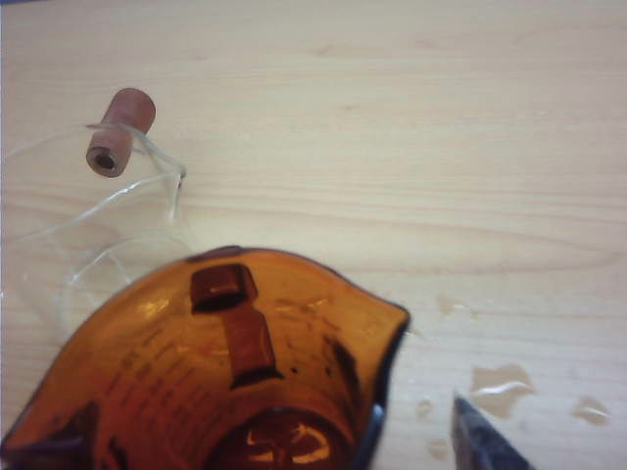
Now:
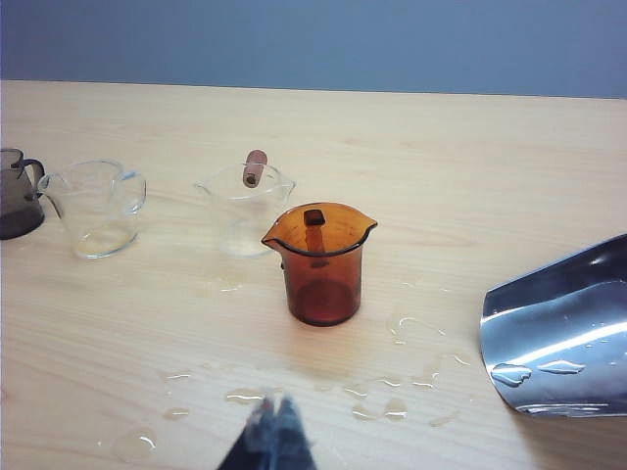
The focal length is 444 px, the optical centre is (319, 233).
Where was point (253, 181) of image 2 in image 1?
[108, 163]
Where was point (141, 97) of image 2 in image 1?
[15, 26]
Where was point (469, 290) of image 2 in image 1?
out of view
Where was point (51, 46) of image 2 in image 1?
out of view
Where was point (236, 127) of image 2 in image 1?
[141, 52]
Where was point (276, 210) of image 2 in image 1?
[152, 236]
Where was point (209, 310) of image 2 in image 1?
out of view
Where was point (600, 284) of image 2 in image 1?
out of view
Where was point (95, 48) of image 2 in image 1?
out of view
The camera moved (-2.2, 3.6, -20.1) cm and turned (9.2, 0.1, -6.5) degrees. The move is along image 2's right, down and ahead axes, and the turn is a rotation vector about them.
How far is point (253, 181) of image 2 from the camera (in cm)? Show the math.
In image 1: (108, 163)
Lens distortion: small
Without the rotation = (108, 163) rotated by (-9.2, -0.1, 6.5) degrees = (116, 212)
Parallax in x = 116 − 253 = -137 px
Pixels from centre = 116 − 319 = -203 px
Depth = (focal length × move right − pixels from centre × move ahead) / parallax = (444 × (-2.2) − (-203) × (-20.1)) / (-137) = (-976.8 − 4080.3) / (-137) = -5057.1 / (-137) = 36.9 cm
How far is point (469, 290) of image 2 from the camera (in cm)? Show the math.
In image 1: out of view, so can't triangulate
Estimated depth ≈ 30.7 cm
